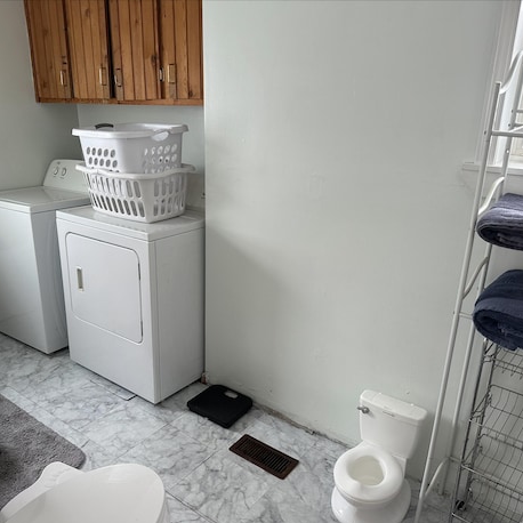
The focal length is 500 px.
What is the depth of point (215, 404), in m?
2.549
